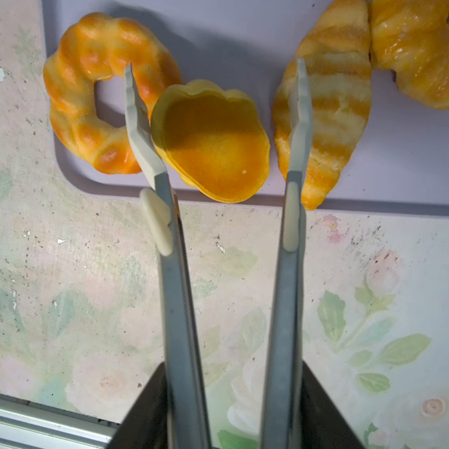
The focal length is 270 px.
(1) Which horizontal direction in the frame leads the tray at x=435, y=162 to the croissant at x=331, y=49?
Solution: Left
(2) From the tray at x=435, y=162, which vertical direction in the image leads to the croissant at x=331, y=49? Say up or down.
Solution: Up
